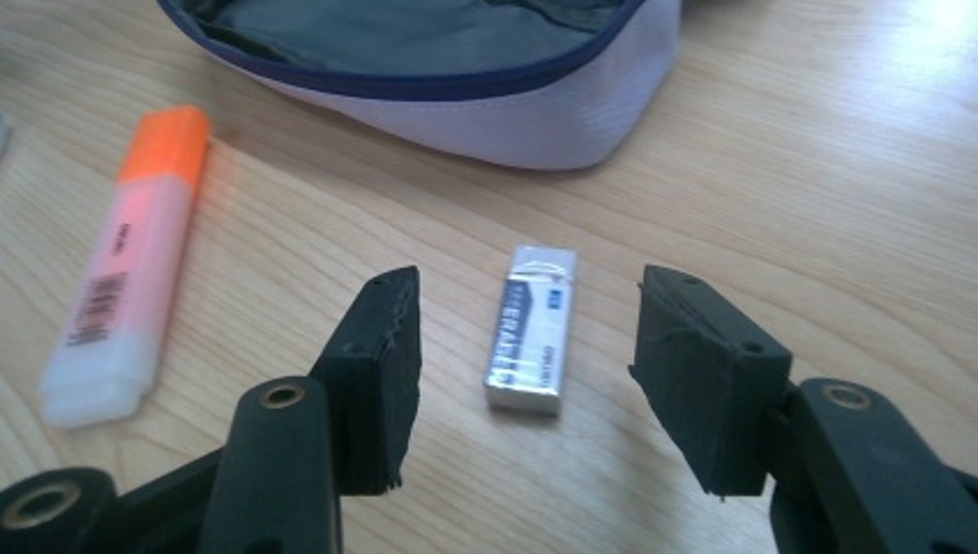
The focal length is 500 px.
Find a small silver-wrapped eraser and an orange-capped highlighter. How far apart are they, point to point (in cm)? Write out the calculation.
Small silver-wrapped eraser: at (531, 326), depth: about 12.3 cm
Orange-capped highlighter: at (123, 266), depth: about 14.5 cm
Offset across the image: about 11.8 cm
Depth offset = 14.5 - 12.3 = 2.2 cm
Distance = sqrt(offset across the image^2 + depth offset^2) = sqrt(11.8^2 + 2.2^2) = 12.0 cm
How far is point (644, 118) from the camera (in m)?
0.181
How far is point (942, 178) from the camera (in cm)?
15.1
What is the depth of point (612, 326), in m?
0.134
